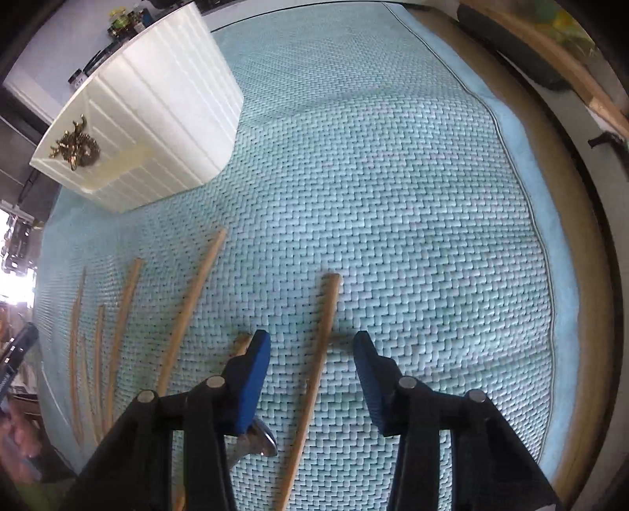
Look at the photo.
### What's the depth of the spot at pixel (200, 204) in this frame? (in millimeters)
Roughly 160 millimetres from the viewpoint.

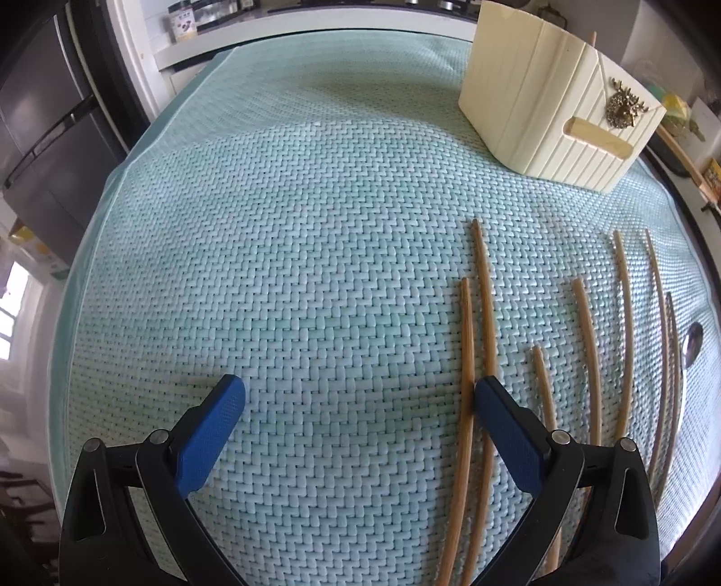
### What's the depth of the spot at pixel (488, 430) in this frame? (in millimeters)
Roughly 94 millimetres from the viewpoint.

